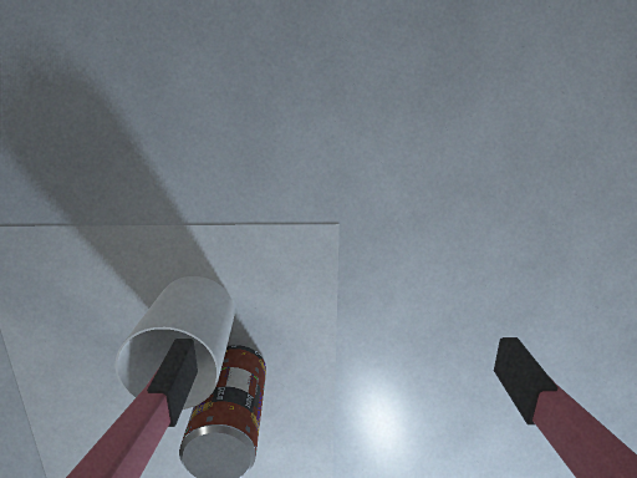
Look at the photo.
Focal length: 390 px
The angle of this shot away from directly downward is 20 deg.
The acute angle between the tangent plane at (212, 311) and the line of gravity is 1 deg.
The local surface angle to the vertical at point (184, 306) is 1 deg.
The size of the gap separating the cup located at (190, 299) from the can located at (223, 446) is 0.4 in.
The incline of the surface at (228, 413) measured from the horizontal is 90 deg.
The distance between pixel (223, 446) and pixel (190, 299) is 5.1 in.
